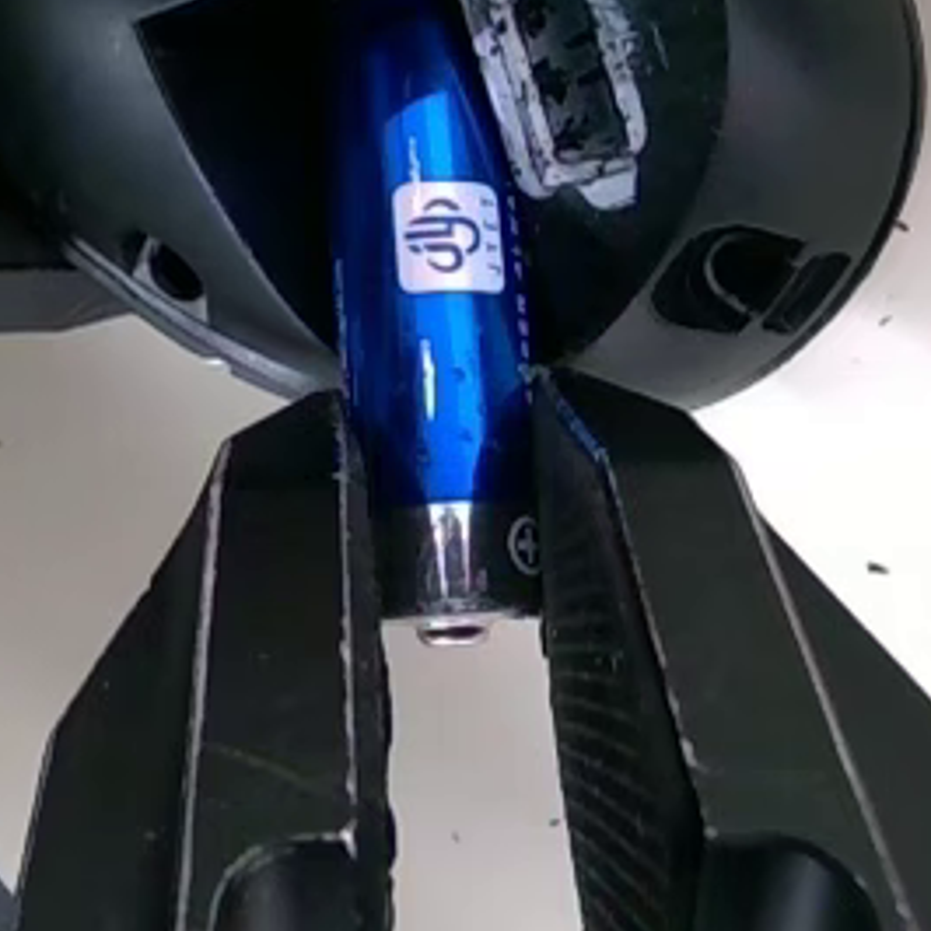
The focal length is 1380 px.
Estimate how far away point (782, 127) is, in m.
0.09
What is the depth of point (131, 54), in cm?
9.7
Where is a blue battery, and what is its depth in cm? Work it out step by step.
Position in the image: (432, 316)
Edges: (337, 313), (523, 305)
Apparent size = √((523 - 337)² + (313 - 305)²) = 186 px
Physical size ≈ 1.3 cm
Distance from the camera = focal length × physical size / apparent size = 1380 × 1.3 / 186 = 9.6 cm
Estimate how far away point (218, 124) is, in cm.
9.9
